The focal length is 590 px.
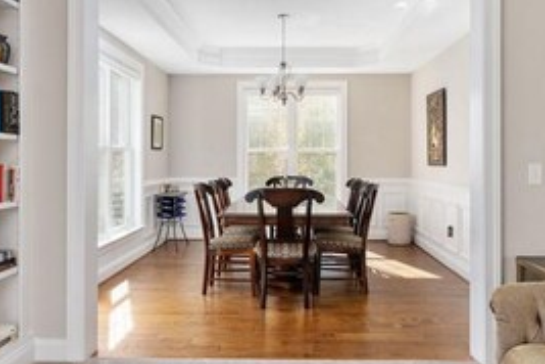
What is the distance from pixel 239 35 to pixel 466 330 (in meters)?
4.24

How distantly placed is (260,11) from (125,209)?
2.87 m

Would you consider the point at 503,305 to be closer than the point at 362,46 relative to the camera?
Yes

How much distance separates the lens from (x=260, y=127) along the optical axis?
838cm

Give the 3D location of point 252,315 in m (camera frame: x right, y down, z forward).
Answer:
(-0.16, 0.97, 4.39)

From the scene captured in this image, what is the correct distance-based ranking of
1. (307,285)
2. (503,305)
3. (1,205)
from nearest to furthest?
1. (503,305)
2. (1,205)
3. (307,285)

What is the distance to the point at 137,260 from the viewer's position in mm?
6612

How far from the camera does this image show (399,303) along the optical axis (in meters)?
4.77

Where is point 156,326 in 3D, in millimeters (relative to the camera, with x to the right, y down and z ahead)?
(-807, 981, 4107)

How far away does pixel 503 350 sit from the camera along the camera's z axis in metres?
2.43

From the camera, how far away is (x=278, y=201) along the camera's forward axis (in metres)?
4.62

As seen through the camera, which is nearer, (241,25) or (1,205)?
(1,205)

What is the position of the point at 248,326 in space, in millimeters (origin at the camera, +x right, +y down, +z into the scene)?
(-176, 983, 4139)

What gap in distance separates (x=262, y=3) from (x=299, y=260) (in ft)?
7.84

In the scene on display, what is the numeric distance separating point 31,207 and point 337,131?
18.6 feet

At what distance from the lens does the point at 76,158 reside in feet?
10.8

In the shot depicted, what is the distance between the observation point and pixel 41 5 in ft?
10.6

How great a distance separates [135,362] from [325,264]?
321 centimetres

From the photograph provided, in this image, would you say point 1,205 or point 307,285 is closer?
point 1,205

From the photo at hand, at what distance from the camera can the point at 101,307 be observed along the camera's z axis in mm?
4615

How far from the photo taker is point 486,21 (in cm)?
324

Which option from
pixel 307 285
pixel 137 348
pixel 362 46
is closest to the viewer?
pixel 137 348

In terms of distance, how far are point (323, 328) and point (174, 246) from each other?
3.86m
